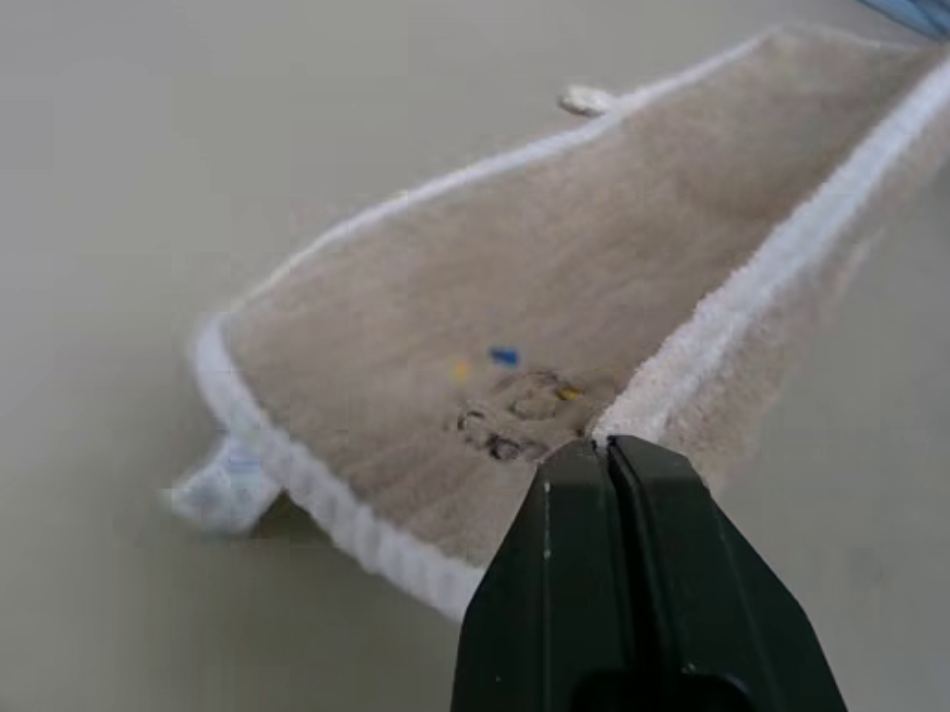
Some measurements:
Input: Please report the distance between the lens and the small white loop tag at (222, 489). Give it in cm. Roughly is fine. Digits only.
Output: 21
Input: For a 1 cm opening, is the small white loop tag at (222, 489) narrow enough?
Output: No.
